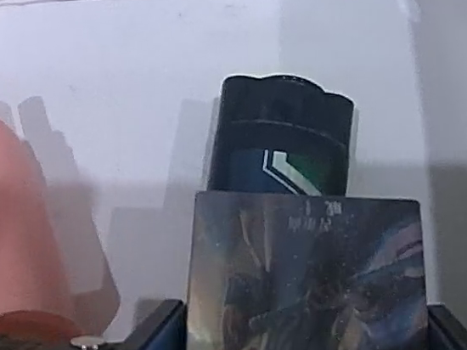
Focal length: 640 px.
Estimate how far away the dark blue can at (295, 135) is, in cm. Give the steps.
Real size ≈ 4.2 cm
Edges: (215, 130), (350, 139)
Size in pixels = √((350 − 215)² + (139 − 130)²) = 135 px
Distance from the camera = focal length × real size / size in pixels = 640 × 4.2 / 135 = 19.9 cm
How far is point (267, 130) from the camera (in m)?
0.19
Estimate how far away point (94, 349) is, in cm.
10.1
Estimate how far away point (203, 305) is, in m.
0.12
